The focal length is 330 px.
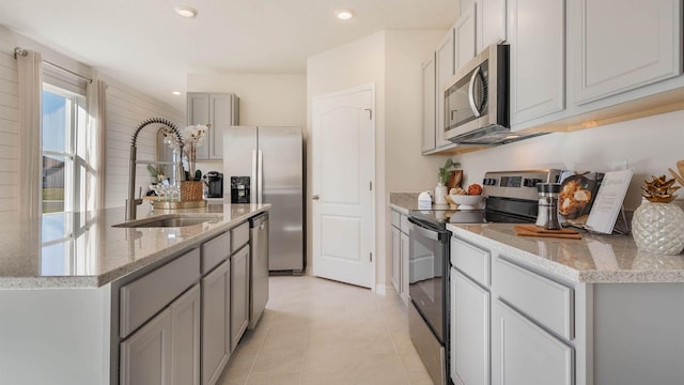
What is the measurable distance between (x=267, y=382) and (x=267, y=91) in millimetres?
3795

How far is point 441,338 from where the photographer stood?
1672 millimetres

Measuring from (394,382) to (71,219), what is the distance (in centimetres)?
187

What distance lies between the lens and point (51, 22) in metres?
3.19

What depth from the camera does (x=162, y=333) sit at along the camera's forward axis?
3.62ft

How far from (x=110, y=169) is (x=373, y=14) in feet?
14.6

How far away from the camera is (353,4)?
285cm

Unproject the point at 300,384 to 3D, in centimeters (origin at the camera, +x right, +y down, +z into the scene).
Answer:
(-22, 104, 179)

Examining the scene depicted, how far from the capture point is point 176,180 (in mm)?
2273

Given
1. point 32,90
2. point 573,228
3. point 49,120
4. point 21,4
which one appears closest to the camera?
point 573,228

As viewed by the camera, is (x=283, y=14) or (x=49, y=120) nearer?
(x=283, y=14)

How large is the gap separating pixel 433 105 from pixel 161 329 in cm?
260

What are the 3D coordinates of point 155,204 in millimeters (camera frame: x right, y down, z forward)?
(-1279, 84, 2268)

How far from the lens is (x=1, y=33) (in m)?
3.23

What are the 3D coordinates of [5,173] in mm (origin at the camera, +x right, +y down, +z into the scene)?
(-3348, -186, 3293)

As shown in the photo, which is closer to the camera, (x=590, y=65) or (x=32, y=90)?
(x=590, y=65)

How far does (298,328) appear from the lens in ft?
8.10

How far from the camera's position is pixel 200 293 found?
1.44 m

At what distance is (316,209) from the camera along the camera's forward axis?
151 inches

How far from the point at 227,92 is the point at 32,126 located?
2.10 m

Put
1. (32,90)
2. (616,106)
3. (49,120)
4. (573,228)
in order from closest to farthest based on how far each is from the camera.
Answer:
(616,106) < (573,228) < (32,90) < (49,120)

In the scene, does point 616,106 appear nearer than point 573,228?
Yes

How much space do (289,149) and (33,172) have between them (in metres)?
2.64
